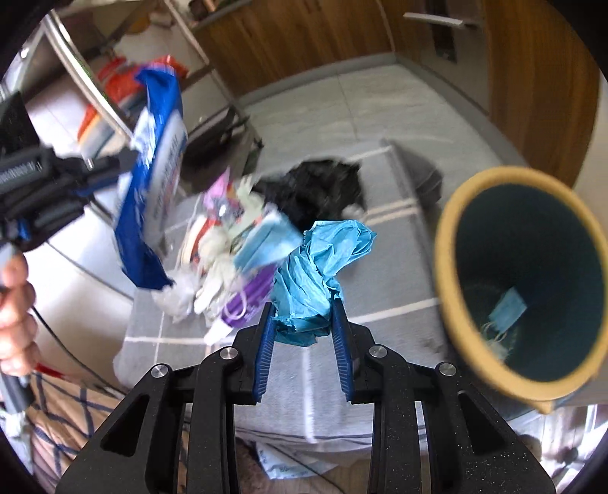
Question: Estimate how far from the lens the black crumpled bag @ (319, 190) is.
Answer: 239 mm

Question: How far does the camera sit from pixel (421, 369)?
Answer: 69 mm

Question: Along the viewing direction, how far away is pixel (273, 312)?
Answer: 115 mm

